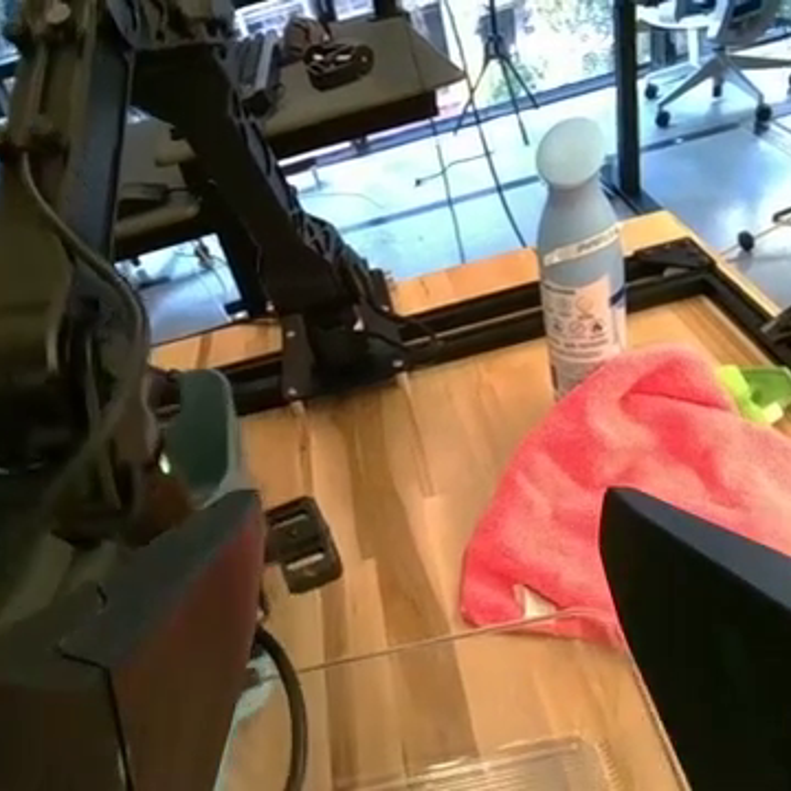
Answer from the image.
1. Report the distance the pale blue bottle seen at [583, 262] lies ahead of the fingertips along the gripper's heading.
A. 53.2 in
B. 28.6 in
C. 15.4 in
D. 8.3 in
C
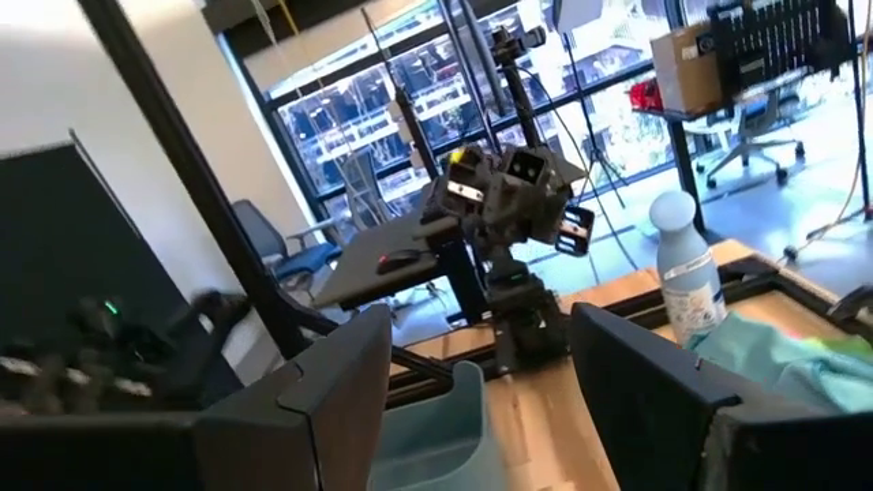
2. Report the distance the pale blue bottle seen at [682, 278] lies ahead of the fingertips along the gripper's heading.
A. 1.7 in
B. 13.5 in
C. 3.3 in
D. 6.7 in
B
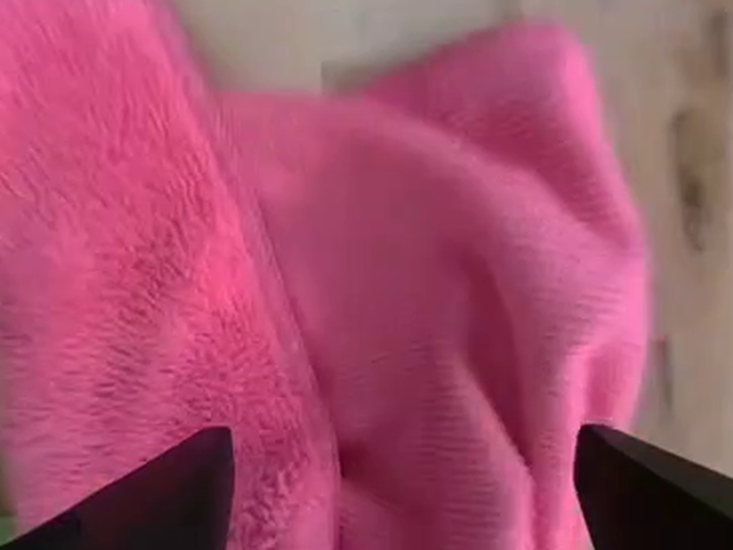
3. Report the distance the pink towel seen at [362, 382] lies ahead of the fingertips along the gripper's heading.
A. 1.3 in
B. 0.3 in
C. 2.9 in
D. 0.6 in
A
